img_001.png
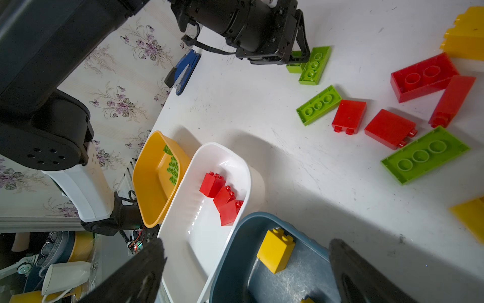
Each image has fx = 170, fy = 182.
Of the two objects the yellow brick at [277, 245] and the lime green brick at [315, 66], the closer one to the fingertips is the yellow brick.
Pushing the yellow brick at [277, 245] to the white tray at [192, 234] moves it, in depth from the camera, farther
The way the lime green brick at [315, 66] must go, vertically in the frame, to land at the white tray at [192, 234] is down.
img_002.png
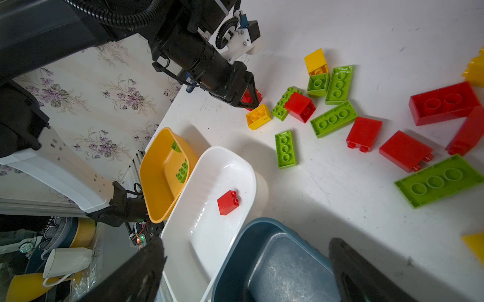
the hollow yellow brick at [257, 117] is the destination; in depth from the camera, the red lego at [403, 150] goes farther
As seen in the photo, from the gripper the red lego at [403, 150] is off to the right.
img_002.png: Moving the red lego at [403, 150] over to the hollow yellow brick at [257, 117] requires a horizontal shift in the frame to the left.
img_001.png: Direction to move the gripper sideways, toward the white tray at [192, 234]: left.
